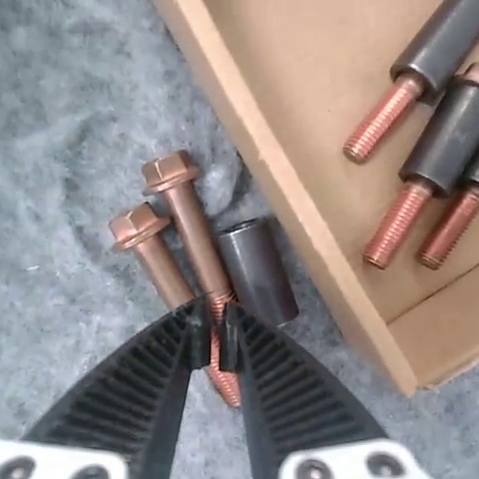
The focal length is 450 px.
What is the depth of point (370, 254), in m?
0.158
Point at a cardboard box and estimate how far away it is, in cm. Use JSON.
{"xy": [299, 214], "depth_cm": 11.7}
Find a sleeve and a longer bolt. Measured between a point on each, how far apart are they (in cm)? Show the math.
Sleeve: pixel (258, 270), depth ≈ 14.8 cm
Longer bolt: pixel (191, 225), depth ≈ 14.6 cm
Gap in the image plane ≈ 2.7 cm
Depth gap = 14.8 − 14.6 = 0.2 cm
Total distance = √(gap in the image plane² + depth gap²) = √(2.7² + 0.2²) = 2.7 cm
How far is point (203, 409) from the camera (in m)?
0.162
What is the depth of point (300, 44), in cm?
15.7
